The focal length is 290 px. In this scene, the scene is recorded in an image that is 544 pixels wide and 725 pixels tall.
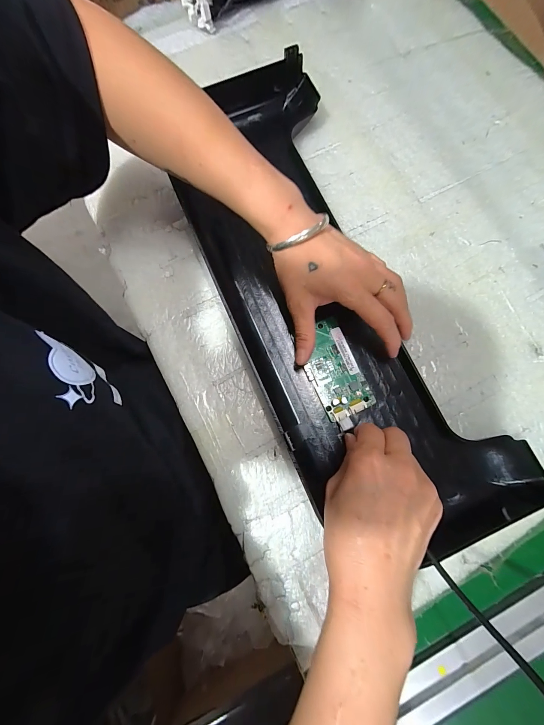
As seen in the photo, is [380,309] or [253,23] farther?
[253,23]

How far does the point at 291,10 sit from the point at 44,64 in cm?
39.1

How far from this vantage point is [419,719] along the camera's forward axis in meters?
0.227

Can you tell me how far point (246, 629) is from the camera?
768 mm

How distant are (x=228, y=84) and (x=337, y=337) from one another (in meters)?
0.301

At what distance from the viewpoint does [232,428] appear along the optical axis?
0.273 metres

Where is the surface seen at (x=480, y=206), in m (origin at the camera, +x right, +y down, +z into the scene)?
(0.237, -0.176, 0.315)

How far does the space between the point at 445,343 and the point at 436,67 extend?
1.190 ft

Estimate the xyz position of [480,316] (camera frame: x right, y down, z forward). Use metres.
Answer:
(0.216, -0.047, 0.287)

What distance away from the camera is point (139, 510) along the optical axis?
0.279m

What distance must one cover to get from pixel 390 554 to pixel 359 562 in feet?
0.063

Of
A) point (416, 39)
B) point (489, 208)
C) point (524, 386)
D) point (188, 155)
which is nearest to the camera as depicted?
point (188, 155)

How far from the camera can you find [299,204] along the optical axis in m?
0.229

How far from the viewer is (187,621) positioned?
0.811 m

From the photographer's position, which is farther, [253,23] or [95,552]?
[253,23]

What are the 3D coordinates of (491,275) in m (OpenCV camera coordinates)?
(0.235, -0.093, 0.296)

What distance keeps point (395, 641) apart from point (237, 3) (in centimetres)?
67.2

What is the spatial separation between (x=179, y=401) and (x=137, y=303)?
0.113m

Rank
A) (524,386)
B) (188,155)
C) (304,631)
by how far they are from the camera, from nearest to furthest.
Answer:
(188,155)
(304,631)
(524,386)

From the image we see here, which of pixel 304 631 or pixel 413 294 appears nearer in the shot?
pixel 304 631

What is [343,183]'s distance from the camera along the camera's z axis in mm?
325

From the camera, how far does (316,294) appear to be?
244mm

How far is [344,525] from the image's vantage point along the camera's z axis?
0.180 meters
